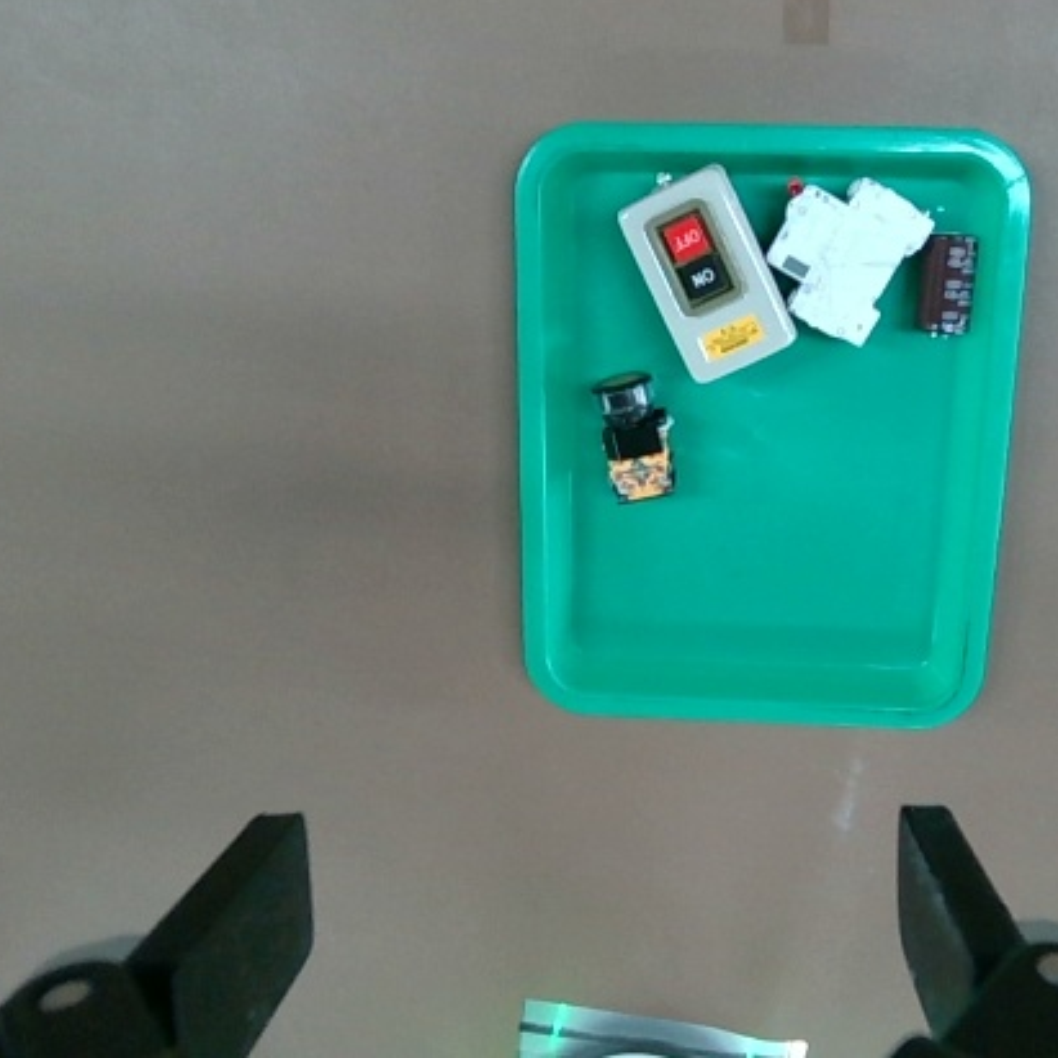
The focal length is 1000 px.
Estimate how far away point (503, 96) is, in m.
0.529
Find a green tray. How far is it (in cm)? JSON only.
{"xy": [809, 583], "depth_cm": 58.5}
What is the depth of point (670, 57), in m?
0.519
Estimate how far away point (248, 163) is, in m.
0.546
